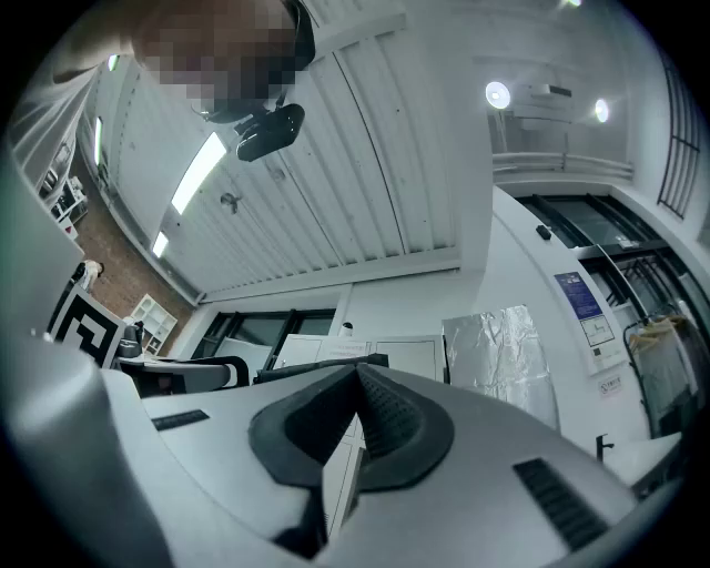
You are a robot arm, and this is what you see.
<question>How much distance separates the camera from point (x=233, y=327)? (Unit: cm) Number only.</question>
<answer>282</answer>
<question>Point (x=244, y=326) vs point (x=412, y=180): how much deeper into the scene is the first? (Unit: cm) Number only.</question>
<answer>156</answer>
<question>From where the camera sits, does point (x=301, y=242) lie nearer than point (x=406, y=135)? Reply YES or NO.</question>
<answer>NO.</answer>
<question>Is point (x=330, y=284) less than 400 centimetres from the camera? Reply YES or NO.</question>
<answer>YES.</answer>
<question>What is the true 3D distance from point (x=233, y=327) to point (x=406, y=135)? (Unit: cm) Number only.</question>
<answer>388</answer>
<question>Quick sanity check: point (x=239, y=308) more than 400 centimetres out from the camera? Reply YES or NO.</question>
<answer>NO.</answer>
